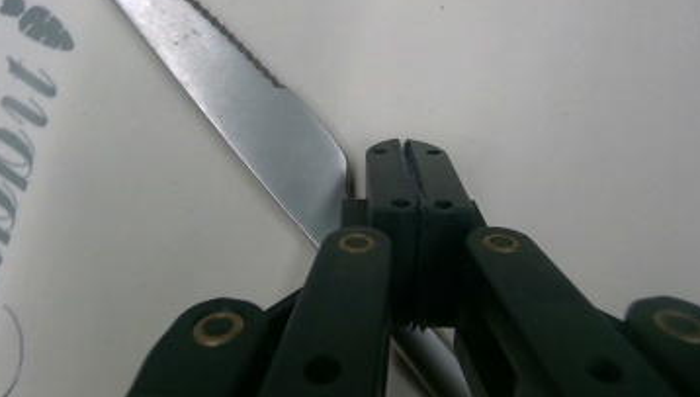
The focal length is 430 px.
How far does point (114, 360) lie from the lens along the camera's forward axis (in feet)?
0.352

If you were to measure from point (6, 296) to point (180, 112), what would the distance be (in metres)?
0.061

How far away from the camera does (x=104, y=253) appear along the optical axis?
10.9 centimetres

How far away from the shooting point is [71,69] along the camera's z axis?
0.111 metres

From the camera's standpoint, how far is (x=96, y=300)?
10.8 cm

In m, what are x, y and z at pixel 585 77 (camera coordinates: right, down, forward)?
(0.067, -0.035, 0.116)

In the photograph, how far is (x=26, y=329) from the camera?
0.351 feet

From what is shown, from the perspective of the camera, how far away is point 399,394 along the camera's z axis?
3.92 inches

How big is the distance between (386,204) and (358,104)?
4.1 cm

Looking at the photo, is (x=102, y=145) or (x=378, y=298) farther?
(x=102, y=145)

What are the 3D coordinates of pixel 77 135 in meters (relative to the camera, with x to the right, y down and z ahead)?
(-0.069, -0.016, 0.111)

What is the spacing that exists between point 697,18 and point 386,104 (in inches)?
3.83

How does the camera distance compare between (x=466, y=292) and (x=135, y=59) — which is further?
(x=135, y=59)

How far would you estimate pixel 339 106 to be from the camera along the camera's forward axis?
113 millimetres

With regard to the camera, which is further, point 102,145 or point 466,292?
point 102,145

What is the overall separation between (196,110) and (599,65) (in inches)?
4.42

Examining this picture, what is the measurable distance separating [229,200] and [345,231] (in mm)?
44

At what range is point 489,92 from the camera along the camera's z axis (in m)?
0.115

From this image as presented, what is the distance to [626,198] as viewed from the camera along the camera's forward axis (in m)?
0.114

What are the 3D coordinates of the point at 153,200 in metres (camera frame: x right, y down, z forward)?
(-0.049, 0.000, 0.110)

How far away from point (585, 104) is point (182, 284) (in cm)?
11.9
